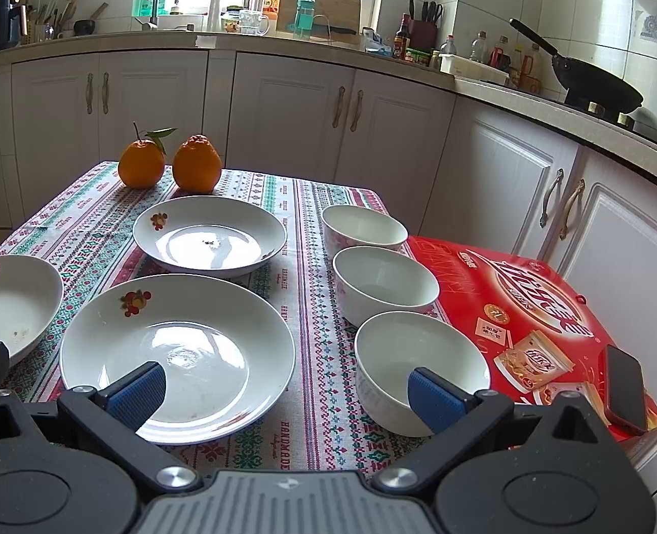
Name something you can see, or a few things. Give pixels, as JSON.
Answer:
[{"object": "black wok", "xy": [597, 82]}]

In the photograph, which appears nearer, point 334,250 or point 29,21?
point 334,250

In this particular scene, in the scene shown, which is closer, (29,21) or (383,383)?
(383,383)

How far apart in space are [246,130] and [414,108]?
1.864ft

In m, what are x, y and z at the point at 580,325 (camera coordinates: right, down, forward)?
(0.398, 0.086, 0.492)

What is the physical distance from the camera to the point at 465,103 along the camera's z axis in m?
1.12

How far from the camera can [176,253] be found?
1.337 ft

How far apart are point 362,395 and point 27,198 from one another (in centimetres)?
147.7

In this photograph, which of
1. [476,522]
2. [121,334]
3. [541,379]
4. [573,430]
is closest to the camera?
[476,522]

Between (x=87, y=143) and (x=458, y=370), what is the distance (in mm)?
1299

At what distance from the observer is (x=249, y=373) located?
281 millimetres

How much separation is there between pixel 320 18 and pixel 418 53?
42.6 centimetres

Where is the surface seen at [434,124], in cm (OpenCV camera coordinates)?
(38.2, -49.9, 122.9)

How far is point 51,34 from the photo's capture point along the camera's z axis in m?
0.98

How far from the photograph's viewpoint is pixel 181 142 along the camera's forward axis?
1127mm

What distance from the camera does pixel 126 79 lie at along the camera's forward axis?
3.193 ft

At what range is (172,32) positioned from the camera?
0.91 m

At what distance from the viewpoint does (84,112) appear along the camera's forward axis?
3.262 ft
